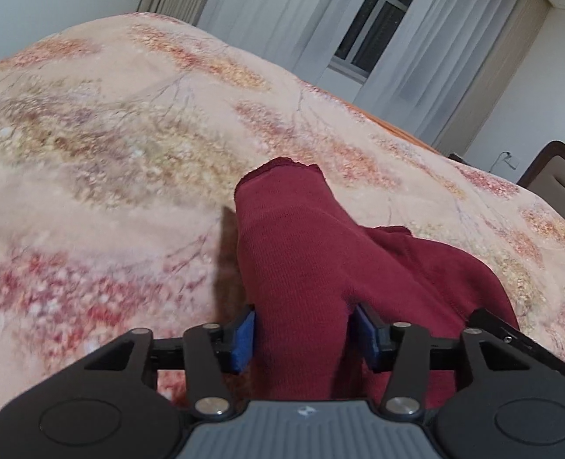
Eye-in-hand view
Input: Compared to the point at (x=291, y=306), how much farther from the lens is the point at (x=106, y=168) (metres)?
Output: The point at (x=106, y=168) is 0.094 metres farther back.
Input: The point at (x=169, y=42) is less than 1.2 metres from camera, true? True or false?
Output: true
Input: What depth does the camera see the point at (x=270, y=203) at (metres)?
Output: About 0.205 metres.
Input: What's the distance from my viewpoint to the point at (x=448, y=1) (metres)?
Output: 2.020 metres from the camera.
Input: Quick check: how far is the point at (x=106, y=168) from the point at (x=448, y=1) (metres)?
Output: It's about 3.057 metres.
